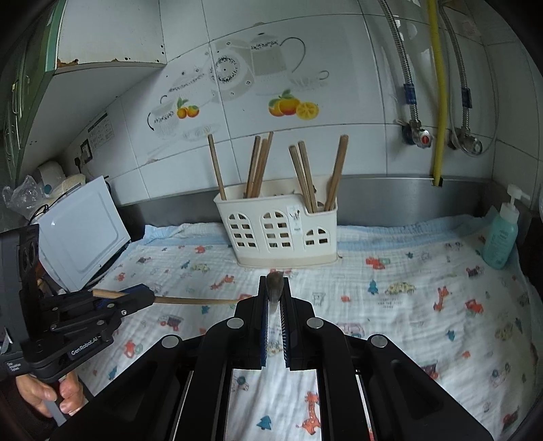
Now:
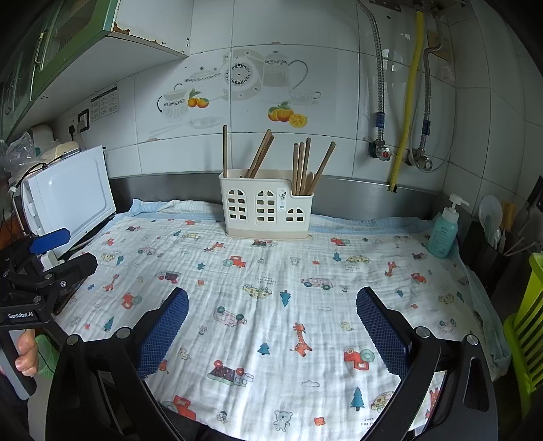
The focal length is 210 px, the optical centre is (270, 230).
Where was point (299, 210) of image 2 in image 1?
[320, 231]
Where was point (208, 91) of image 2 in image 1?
[195, 96]
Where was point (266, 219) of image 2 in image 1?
[281, 245]
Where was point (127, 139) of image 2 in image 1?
[128, 164]
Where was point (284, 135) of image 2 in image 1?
[292, 132]
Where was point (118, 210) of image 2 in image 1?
[132, 238]
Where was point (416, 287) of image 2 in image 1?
[471, 322]
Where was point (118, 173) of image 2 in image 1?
[128, 200]
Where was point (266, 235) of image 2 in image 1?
[284, 263]
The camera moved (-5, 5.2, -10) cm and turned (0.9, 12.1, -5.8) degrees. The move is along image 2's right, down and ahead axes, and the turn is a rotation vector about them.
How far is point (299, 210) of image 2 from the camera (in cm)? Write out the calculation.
Same point in image 1: (320, 231)
Lens distortion: small
Without the rotation = (320, 231) rotated by (-0.9, -12.1, 5.8) degrees = (274, 237)
Shift in y = 237 − 210 = 27 px
Pixels from centre = 237 − 230 = 7 px
Depth = (focal length × move down − pixels from centre × move ahead) / shift = (210 × 5.2 − 7 × (-10)) / 27 = (1092 − (-70)) / 27 = 1162 / 27 = 43.0 cm
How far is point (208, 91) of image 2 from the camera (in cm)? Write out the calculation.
Same point in image 1: (195, 96)
Lens distortion: too large to triangulate
Depth by eye ≈ 44.7 cm
